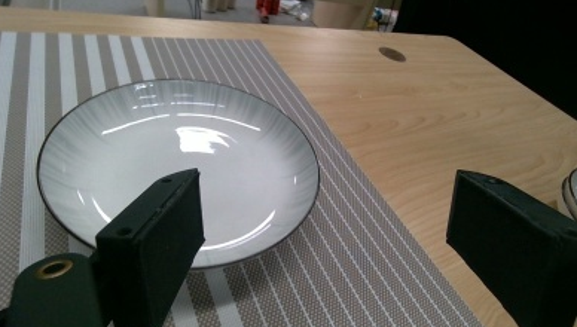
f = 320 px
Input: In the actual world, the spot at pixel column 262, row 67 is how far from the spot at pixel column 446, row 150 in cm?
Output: 23.7
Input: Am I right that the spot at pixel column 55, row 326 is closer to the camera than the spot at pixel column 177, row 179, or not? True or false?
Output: true
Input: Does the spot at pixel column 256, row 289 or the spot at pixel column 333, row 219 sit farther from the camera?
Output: spot at pixel column 333, row 219
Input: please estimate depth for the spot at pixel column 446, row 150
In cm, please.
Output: 36.1
